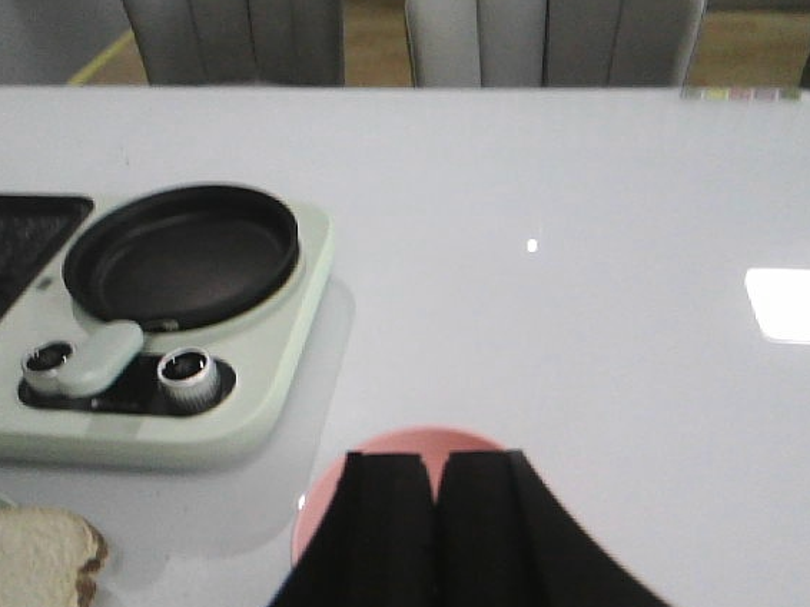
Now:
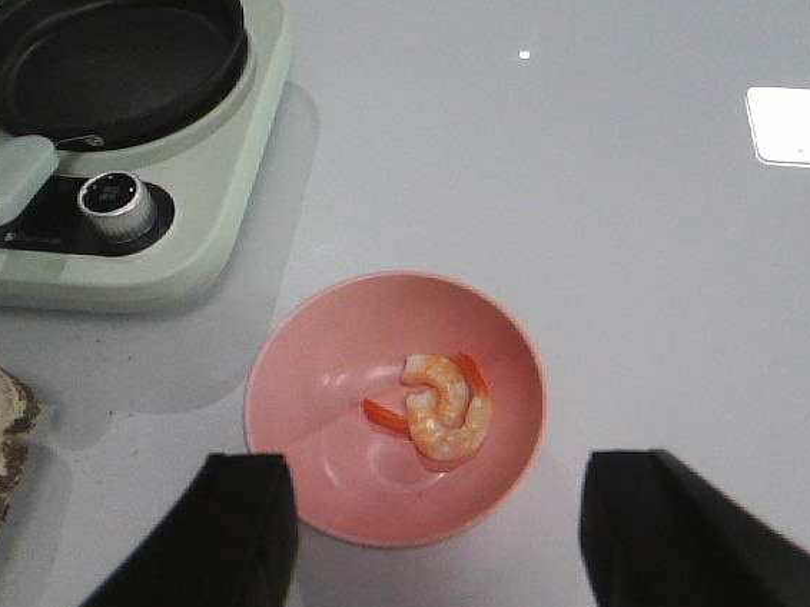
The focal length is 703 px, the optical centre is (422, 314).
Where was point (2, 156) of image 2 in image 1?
[97, 338]
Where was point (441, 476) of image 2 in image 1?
out of view
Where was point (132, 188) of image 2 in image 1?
[202, 361]
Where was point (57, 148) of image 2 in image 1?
[143, 331]
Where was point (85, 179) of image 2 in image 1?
[162, 355]
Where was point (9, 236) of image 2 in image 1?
[94, 402]
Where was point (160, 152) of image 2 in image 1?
[225, 332]
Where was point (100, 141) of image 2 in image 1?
[176, 325]
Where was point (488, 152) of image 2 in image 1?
[498, 328]
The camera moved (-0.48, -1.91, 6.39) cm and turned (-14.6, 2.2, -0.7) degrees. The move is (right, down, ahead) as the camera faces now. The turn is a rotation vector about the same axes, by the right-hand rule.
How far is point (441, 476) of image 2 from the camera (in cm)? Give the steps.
In image 1: out of view, so can't triangulate
Depth ≈ 34.2 cm
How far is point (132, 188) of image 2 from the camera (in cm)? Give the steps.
In image 1: (202, 361)
Lens distortion: small
Without the rotation = (202, 361) rotated by (14.6, -2.2, 0.7) degrees = (169, 177)
Disparity in x = 169 − 132 = 37 px
Pixels from centre = 169 − 422 = -253 px
Depth = (focal length × move right − pixels from centre × move ahead) ÷ disparity = (703 × (-0.48) − (-253) × 6.39) ÷ 37 = (-337.44 − (-1616.67)) ÷ 37 = 1279.23 ÷ 37 = 34.6 cm
